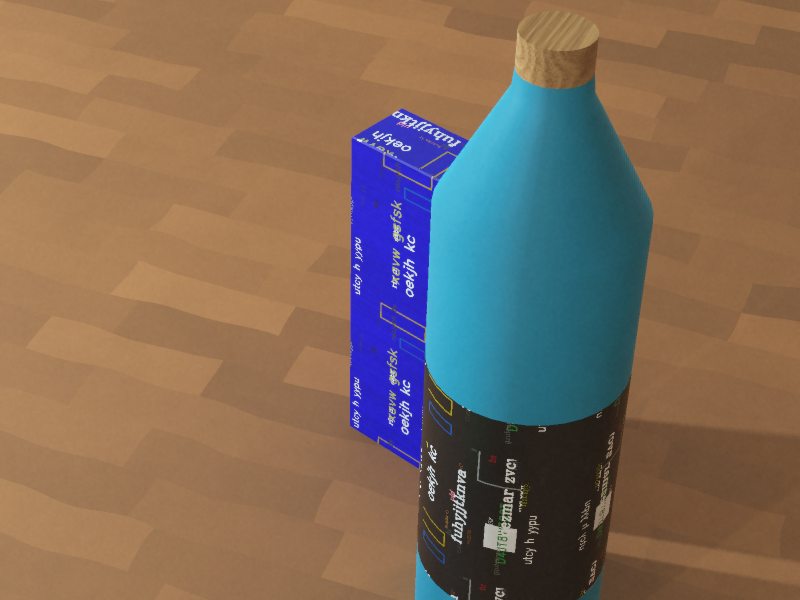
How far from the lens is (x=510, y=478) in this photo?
690 mm

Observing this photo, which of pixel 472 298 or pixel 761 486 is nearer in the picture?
pixel 472 298

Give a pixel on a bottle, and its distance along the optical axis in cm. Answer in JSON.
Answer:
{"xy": [530, 334], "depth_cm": 64.1}

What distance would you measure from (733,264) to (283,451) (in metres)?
0.319

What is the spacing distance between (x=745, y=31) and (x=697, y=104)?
119 mm

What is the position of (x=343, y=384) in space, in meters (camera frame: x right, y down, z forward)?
(-0.032, 0.047, 0.923)

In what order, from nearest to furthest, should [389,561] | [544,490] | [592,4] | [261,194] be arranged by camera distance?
[544,490]
[389,561]
[261,194]
[592,4]

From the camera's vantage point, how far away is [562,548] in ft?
2.361

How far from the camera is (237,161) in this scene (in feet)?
3.601

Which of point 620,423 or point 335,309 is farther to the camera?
point 335,309

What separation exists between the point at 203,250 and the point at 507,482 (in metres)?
0.382

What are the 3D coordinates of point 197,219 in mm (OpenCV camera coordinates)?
(-128, -51, 1044)

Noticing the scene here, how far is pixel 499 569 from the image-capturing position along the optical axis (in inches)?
28.50

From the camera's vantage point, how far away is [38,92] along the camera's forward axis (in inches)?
45.69

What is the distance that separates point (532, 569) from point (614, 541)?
0.121m

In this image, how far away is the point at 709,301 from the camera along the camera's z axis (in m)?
0.990

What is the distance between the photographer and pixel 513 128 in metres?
0.619

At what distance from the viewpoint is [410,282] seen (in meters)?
0.803
